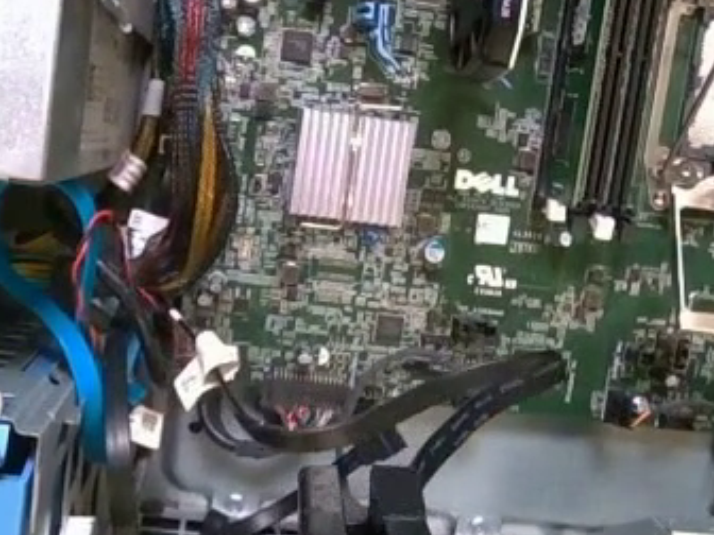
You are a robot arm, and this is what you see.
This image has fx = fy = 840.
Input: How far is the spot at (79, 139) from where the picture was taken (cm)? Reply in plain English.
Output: The spot at (79, 139) sits 20.8 centimetres from the camera.
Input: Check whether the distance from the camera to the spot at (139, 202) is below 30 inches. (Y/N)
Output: Y
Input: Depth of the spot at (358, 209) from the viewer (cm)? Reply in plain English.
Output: Measured from the camera, the spot at (358, 209) is 32.3 centimetres away.
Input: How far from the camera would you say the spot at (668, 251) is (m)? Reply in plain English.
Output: The estimated depth of the spot at (668, 251) from the camera is 0.353 metres.
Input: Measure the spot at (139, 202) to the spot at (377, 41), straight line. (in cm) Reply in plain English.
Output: distance from the spot at (139, 202) to the spot at (377, 41) is roughly 10.8 centimetres
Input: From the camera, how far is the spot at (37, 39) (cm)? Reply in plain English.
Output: The spot at (37, 39) sits 16.9 centimetres from the camera.
